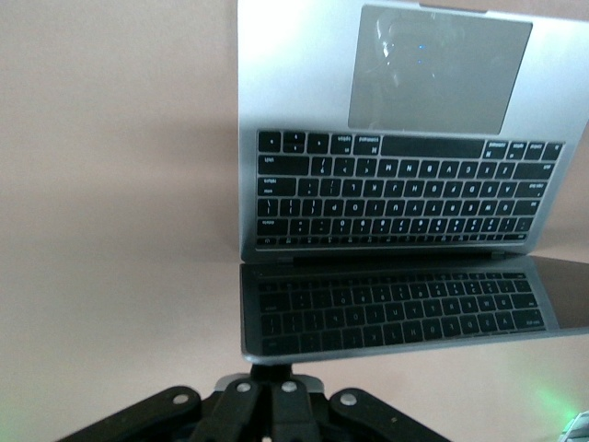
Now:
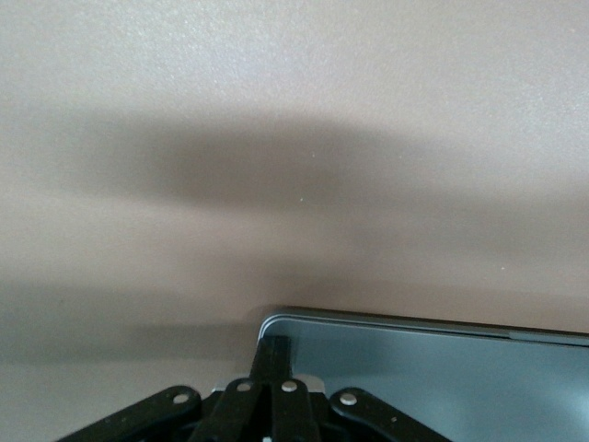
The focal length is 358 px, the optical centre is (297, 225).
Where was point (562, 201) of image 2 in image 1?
out of view
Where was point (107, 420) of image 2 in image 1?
on the gripper
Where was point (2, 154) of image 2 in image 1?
out of view
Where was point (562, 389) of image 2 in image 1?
[470, 62]
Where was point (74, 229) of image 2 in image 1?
out of view
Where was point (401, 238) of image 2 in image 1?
out of view
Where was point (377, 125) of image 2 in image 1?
out of view
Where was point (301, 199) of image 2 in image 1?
out of view
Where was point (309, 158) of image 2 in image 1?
out of view
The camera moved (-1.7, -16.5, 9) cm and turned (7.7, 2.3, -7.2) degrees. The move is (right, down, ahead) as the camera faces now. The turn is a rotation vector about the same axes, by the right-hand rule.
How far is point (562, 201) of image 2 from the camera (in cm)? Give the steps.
Match in image 1: out of view, so can't triangulate
Estimated depth: about 16.5 cm
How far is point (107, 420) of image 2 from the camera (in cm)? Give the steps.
Match in image 1: it moves with the camera, so can't triangulate
Estimated depth: about 9.9 cm
